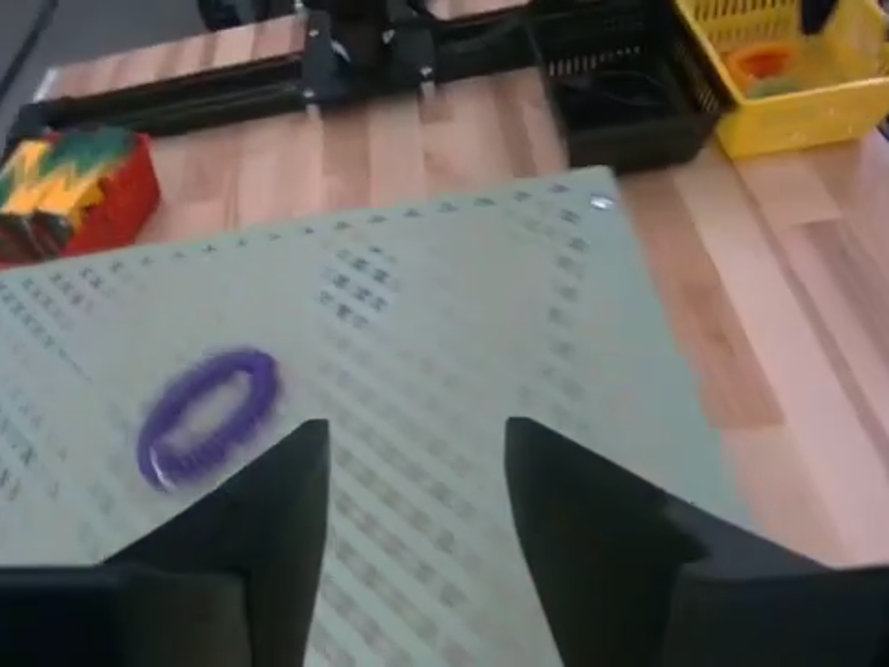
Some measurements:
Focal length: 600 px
Input: The yellow bin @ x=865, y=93: left or right of the hand? Answer in a sentence.
Output: To grasp the yellow bin, the jaws have to slide right.
Input: Current distance from fingertips to the red basket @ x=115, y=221 in meters? Answer in a sentence.
Output: From the fingertips, the distance to the red basket comes to 0.439 m.
Input: What is the depth value of the yellow bin in meters? Answer in a sentence.
Output: The range from the camera to the yellow bin is 0.376 m.
Input: What vertical correction in the tool frame aligns the tool tip with the yellow bin in meters? Answer in a sentence.
Output: The vertical component of the yellow bin's offset from the gripper axis, in the wrist image, is 0.074 m up.
